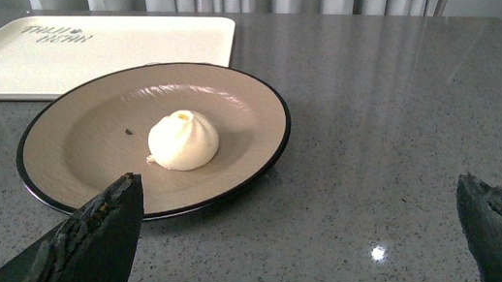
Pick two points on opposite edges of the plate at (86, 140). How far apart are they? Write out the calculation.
Physical size: about 21.0 cm
Opposite edges: (18, 164), (288, 119)
Size in pixels = sqrt((288 - 18)^2 + (164 - 119)^2) = 274 px
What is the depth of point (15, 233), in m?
0.287
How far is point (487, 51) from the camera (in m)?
0.588
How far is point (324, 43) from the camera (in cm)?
61.2
